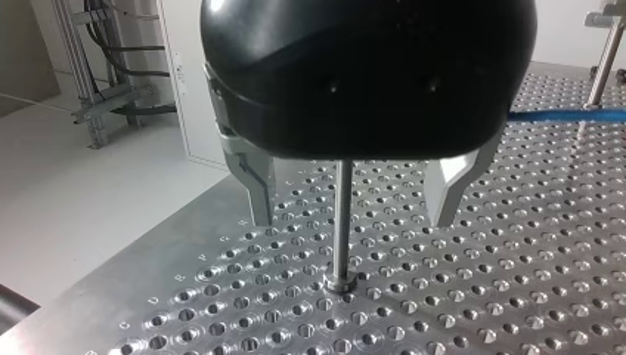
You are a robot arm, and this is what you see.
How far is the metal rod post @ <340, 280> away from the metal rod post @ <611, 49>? 15.3in
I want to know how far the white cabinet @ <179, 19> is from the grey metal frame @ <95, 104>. 23.9in
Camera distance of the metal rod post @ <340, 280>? 9.8in
